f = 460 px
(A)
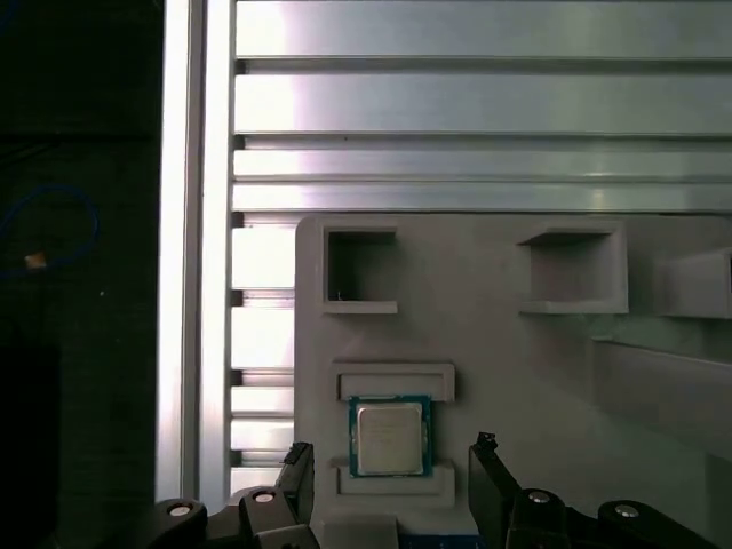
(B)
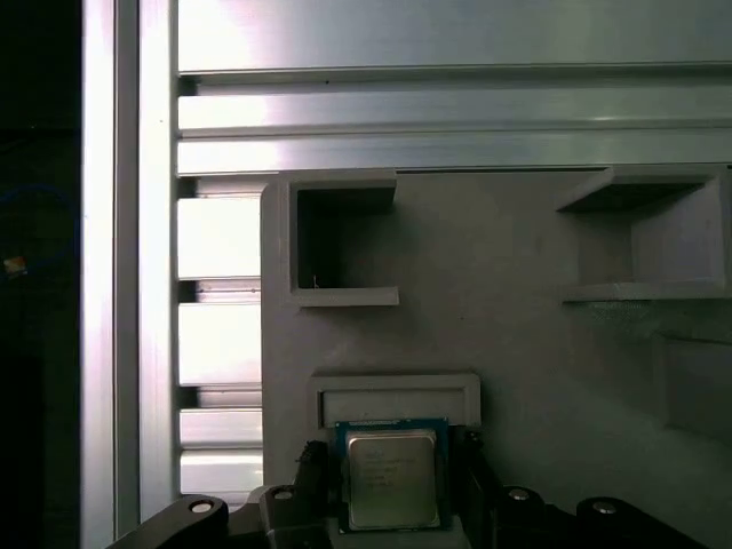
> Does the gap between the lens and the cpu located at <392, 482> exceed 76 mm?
yes
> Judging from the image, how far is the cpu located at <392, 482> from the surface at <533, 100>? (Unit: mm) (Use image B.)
~150 mm
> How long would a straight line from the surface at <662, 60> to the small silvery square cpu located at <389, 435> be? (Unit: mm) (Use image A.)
approx 235 mm
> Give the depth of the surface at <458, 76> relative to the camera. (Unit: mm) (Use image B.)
Looks like 176 mm.
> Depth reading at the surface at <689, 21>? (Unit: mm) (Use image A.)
Maybe 233 mm.
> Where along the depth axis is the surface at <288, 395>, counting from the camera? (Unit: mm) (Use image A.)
Estimated at 227 mm.
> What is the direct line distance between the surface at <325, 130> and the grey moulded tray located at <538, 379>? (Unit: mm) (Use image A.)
163 mm
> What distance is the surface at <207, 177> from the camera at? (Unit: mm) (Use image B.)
Its depth is about 177 mm.
